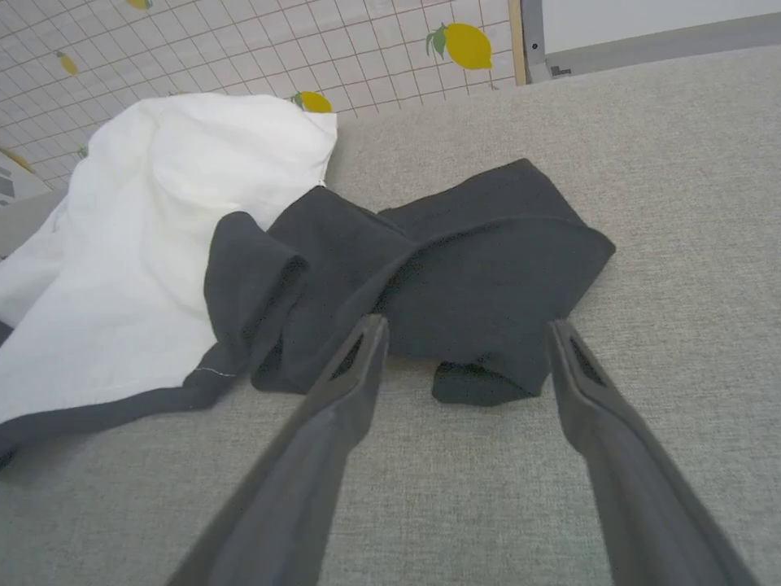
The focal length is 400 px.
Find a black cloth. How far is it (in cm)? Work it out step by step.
Position in the image: (326, 273)
Edges: (209, 262), (587, 288)
Apparent span = sqrt((587 - 209)^2 + (288 - 262)^2) = 379 px
Real span ≈ 18.1 cm
Depth = focal length * real span / apparent span = 400 * 18.1 / 379 = 19.1 cm
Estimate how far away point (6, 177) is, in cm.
100.7
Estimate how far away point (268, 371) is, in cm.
18.8
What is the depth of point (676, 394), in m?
0.156
